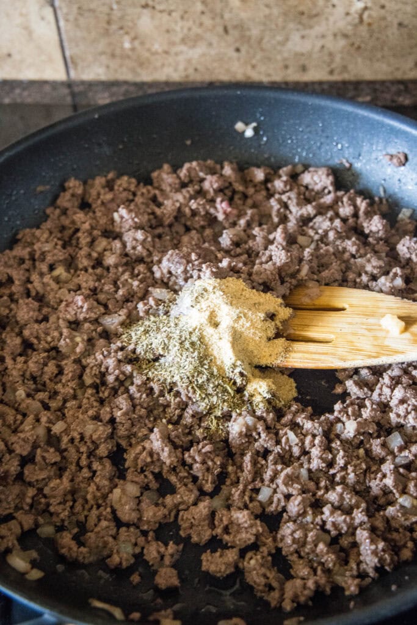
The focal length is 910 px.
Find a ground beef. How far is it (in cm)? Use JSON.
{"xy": [220, 562], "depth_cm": 48.2}
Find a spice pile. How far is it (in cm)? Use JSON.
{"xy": [217, 346], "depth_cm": 52.9}
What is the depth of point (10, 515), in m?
0.499
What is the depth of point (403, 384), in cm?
53.1
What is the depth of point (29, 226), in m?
0.610
